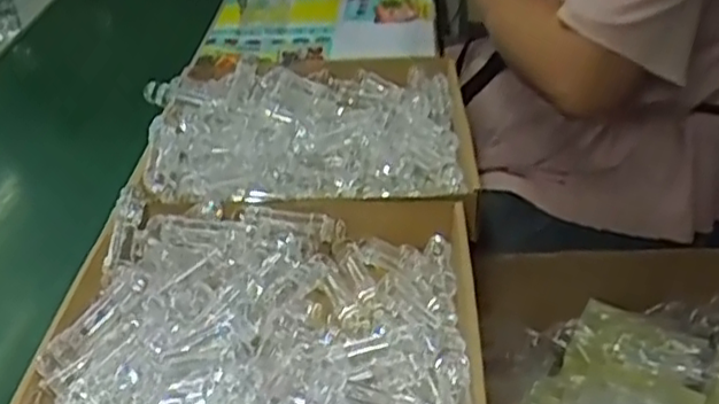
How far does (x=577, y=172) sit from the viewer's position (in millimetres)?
896

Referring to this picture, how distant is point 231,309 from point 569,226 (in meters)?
0.484

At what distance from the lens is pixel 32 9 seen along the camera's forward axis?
1.207 meters

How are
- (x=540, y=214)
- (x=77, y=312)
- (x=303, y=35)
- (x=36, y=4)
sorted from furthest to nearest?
(x=36, y=4)
(x=303, y=35)
(x=540, y=214)
(x=77, y=312)

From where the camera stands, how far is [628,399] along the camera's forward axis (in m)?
0.792

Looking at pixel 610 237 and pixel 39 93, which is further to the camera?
pixel 39 93

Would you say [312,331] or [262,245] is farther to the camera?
[262,245]

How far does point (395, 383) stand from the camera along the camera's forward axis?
0.491m

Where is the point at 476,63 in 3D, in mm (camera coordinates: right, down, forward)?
(182, -217, 1165)

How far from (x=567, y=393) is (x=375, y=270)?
341 millimetres

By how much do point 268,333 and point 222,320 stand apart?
41mm

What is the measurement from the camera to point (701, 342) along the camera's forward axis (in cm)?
76.6

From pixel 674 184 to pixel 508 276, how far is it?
279 mm

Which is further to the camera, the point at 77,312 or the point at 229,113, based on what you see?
the point at 229,113

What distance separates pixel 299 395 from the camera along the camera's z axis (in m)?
0.454

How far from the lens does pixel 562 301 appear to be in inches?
33.03

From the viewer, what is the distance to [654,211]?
986 millimetres

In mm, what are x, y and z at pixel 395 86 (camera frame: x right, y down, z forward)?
(42, -133, 856)

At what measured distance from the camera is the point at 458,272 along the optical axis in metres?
0.573

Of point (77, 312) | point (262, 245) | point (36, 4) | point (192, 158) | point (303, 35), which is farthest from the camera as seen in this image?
point (36, 4)

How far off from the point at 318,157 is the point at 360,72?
0.172 m

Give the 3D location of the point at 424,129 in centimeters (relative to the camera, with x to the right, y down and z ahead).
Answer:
(6.6, -7.4, 75.4)

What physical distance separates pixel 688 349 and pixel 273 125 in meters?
0.485
